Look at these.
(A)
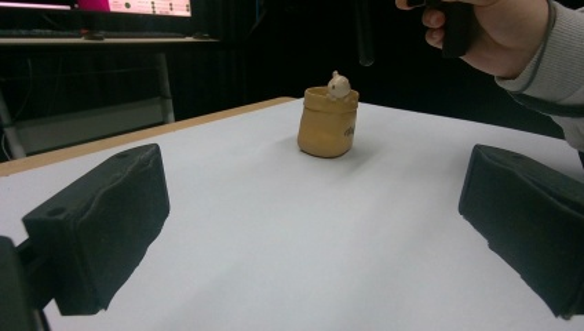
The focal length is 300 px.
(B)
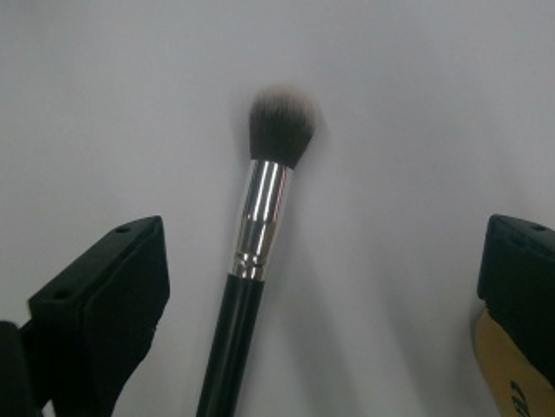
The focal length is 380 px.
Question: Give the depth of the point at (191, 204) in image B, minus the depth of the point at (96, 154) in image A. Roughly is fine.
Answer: -20 centimetres

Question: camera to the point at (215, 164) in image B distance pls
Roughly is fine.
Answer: 18 centimetres

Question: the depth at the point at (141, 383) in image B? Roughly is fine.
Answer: 17 centimetres

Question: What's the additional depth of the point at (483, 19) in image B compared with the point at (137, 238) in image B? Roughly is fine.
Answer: 11 centimetres

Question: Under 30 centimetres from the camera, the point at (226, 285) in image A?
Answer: yes

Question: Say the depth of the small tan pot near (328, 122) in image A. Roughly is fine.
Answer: 37 centimetres

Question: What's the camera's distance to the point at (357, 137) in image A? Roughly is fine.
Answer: 48 centimetres

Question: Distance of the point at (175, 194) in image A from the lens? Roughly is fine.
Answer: 29 centimetres

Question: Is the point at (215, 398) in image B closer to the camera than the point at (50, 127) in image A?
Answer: yes

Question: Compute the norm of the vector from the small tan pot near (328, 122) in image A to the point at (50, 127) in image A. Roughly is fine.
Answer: 165 centimetres

